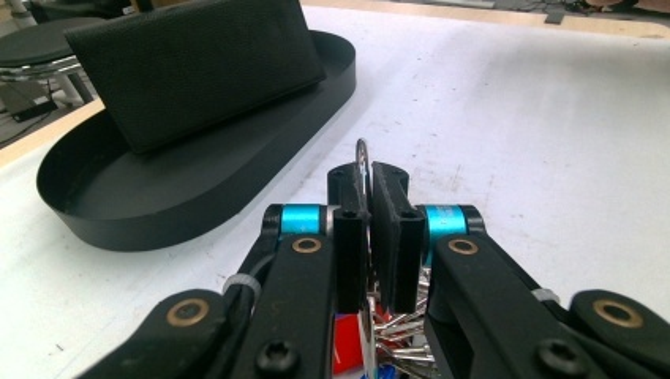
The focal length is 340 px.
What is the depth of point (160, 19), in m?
0.262
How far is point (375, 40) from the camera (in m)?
0.425
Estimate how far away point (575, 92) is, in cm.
30.7
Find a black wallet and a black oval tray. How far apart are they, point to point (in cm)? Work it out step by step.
Black wallet: at (193, 60), depth ≈ 27.8 cm
Black oval tray: at (136, 201), depth ≈ 24.1 cm
Difference across the image ≈ 11.6 cm
Depth difference = 27.8 − 24.1 = 3.7 cm
Total distance = √(difference across the image² + depth difference²) = √(11.6² + 3.7²) = 12.2 cm
